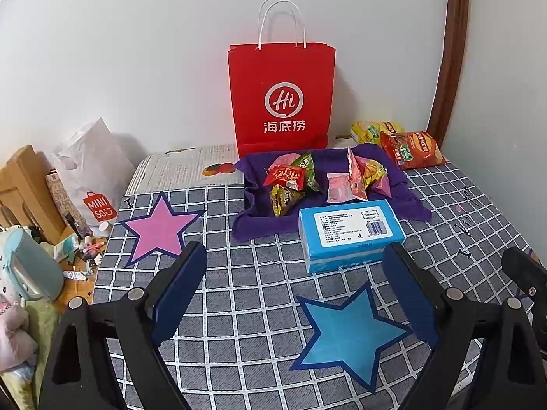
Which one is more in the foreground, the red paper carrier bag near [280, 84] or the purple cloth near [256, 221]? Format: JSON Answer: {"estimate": "purple cloth"}
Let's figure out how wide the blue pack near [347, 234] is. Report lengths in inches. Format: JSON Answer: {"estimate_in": 3.9}
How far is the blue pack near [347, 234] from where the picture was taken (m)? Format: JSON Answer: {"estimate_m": 0.337}
